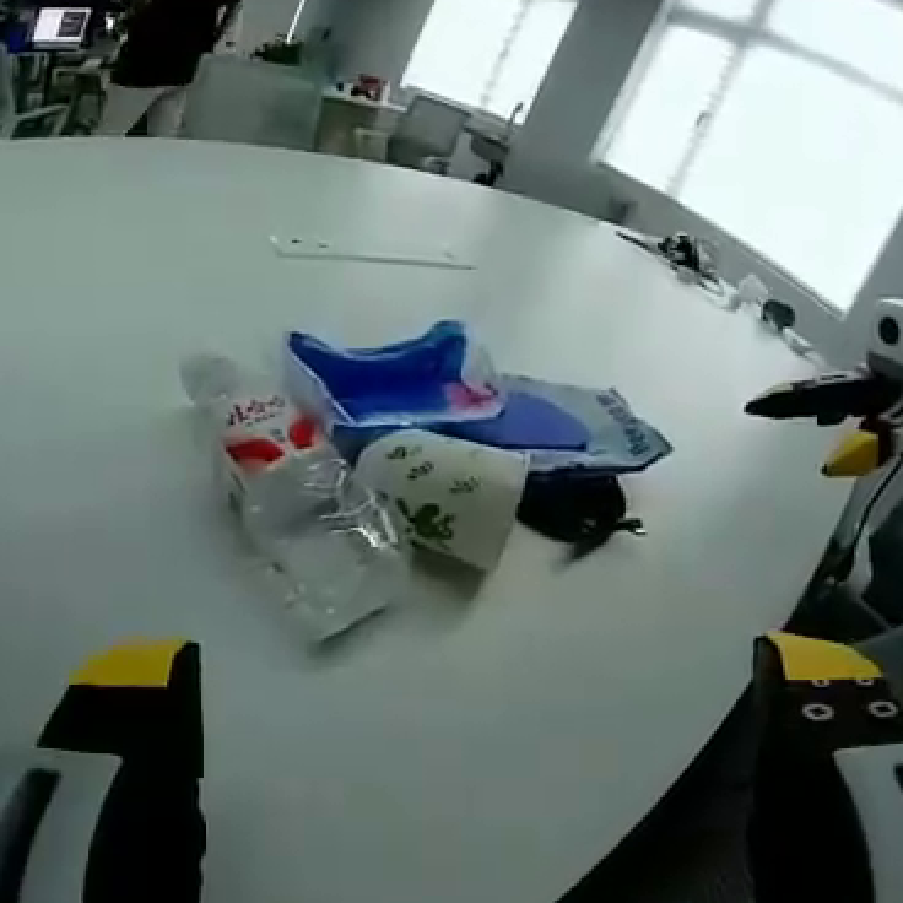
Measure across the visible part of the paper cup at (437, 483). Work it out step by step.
Physical span ≈ 5.6 cm
Edge pixels: (422, 546), (449, 439)
Apparent span = √((449 − 422)² + (546 − 439)²) = 110 px
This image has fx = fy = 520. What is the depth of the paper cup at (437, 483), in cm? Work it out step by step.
Depth = focal length × physical span ÷ apparent span = 520 × 5.6 ÷ 110 = 26.5 cm
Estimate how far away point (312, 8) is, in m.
4.387
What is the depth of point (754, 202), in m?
2.193
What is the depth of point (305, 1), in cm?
426.1
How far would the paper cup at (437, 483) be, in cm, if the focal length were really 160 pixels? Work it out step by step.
Depth = focal length × physical span ÷ apparent span = 160 × 5.6 ÷ 110 = 8.1 cm
